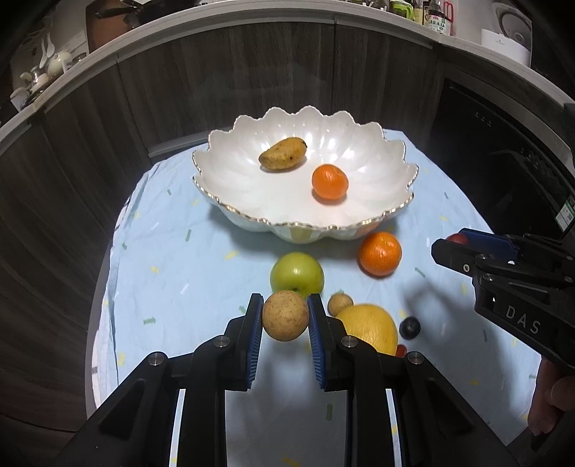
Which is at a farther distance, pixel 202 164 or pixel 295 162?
pixel 295 162

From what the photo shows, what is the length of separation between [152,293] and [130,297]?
31 millimetres

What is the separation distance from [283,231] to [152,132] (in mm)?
598

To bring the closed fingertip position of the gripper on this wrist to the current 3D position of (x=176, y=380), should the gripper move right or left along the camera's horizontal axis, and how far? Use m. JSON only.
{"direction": "left", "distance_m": 0.037}

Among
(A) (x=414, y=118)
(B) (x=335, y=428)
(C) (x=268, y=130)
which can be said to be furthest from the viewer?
(A) (x=414, y=118)

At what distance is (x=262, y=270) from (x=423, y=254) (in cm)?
18.8

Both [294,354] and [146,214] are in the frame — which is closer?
[294,354]

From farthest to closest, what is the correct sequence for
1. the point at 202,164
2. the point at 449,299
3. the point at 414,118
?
1. the point at 414,118
2. the point at 202,164
3. the point at 449,299

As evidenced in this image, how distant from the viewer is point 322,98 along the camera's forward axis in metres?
0.54

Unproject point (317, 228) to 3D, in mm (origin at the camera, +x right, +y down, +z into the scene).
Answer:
(26, -13, 176)

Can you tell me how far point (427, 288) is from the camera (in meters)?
0.20

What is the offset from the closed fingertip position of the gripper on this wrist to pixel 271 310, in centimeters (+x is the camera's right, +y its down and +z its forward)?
(-0.6, -0.3, -2.7)

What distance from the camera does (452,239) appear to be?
0.13m

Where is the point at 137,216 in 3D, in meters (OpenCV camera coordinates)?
(-0.216, -0.041, 0.272)

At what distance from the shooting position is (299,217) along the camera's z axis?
0.26 metres

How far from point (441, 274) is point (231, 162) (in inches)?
12.43

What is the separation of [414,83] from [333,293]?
29.52 inches

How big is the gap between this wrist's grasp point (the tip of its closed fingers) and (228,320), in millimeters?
86

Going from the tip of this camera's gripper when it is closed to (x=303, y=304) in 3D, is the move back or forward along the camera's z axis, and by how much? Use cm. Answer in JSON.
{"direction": "back", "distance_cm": 2.3}

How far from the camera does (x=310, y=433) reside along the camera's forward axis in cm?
12.6

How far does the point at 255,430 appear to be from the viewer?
129mm

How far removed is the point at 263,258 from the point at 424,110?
2.630 feet

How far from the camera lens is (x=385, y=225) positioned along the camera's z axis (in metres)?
0.26

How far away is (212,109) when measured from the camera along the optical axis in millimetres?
508

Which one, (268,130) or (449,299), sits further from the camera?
(268,130)

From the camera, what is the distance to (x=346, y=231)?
187 millimetres

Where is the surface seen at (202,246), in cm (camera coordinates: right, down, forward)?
(-9.4, 0.2, 24.0)
